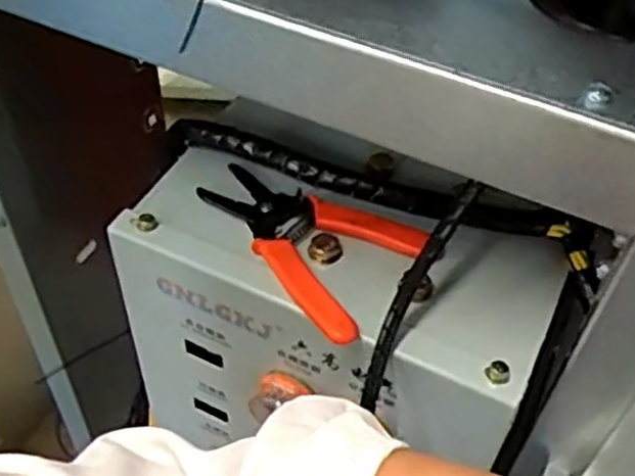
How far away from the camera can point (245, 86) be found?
0.37 m

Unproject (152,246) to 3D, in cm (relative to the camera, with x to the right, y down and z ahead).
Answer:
(-10.0, 0.5, 46.9)

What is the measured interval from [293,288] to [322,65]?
152 millimetres

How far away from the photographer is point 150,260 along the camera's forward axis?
476 millimetres

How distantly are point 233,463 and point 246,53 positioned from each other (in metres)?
0.18

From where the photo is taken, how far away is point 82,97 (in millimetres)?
520

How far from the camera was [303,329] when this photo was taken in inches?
18.10

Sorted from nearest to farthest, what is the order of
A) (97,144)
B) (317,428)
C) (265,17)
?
1. (317,428)
2. (265,17)
3. (97,144)

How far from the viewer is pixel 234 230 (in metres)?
0.48

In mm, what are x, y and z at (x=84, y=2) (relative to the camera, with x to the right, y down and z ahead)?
(-115, -116, 380)

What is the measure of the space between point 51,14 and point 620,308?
325 mm

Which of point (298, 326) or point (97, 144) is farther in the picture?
point (97, 144)

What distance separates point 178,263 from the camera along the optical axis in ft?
1.53

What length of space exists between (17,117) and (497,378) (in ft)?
1.29

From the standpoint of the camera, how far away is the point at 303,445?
28.2cm

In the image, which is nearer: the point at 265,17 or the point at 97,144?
the point at 265,17

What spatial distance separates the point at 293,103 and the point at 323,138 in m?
0.14

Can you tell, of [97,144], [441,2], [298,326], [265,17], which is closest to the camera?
[265,17]

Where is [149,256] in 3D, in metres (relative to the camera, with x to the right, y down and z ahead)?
(-0.103, 0.012, 0.473)

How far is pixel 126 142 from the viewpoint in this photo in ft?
1.88

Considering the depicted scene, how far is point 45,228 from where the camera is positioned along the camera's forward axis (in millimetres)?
714

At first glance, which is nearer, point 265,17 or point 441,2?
point 265,17
